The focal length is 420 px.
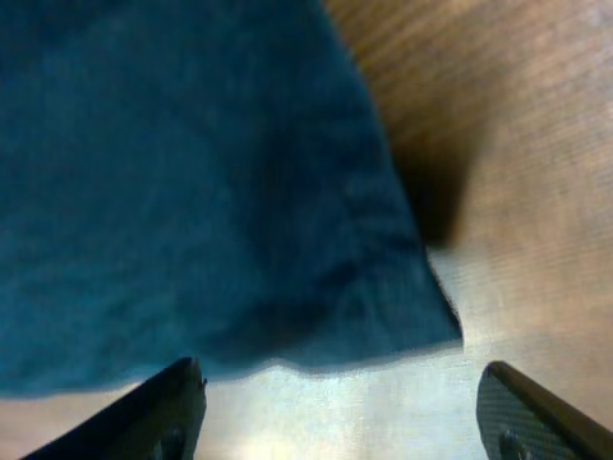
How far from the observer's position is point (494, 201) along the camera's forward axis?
0.083 m

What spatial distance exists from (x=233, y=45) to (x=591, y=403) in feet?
0.447

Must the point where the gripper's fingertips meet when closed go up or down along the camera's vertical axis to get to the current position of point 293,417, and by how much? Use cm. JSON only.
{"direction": "down", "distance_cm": 4.9}

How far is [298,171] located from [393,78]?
3.0cm

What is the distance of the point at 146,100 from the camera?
0.308 ft

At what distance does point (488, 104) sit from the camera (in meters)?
0.071

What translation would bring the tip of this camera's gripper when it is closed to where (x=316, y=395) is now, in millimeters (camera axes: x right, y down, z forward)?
(-4, 32, 71)

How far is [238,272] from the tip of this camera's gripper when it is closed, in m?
0.042

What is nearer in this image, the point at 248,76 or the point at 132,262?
the point at 248,76

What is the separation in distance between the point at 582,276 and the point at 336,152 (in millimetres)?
62

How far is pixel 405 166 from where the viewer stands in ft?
0.280

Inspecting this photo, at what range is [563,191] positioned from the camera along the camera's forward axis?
76mm

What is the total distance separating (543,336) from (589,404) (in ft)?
0.114

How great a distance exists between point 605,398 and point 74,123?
0.527ft

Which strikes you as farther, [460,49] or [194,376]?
[194,376]

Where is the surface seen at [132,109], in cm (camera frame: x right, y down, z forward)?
(-3.9, -2.7, 9.7)

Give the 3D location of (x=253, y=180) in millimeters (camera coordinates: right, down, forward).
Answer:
(-12, -11, 98)

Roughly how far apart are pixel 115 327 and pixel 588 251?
146 millimetres

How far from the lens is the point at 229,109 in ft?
0.291

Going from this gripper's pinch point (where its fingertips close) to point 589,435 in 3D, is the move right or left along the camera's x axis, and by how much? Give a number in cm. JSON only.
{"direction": "right", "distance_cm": 3.4}

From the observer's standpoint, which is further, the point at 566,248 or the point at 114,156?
the point at 114,156

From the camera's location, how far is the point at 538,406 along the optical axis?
0.217 feet

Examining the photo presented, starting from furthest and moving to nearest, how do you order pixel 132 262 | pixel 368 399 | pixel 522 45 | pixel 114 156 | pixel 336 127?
1. pixel 368 399
2. pixel 132 262
3. pixel 114 156
4. pixel 336 127
5. pixel 522 45

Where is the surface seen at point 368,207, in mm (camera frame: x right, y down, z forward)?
(14, -5, 93)

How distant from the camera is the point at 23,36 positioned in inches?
3.67

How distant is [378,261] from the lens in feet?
0.331

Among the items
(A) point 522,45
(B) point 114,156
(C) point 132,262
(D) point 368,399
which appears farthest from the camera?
(D) point 368,399
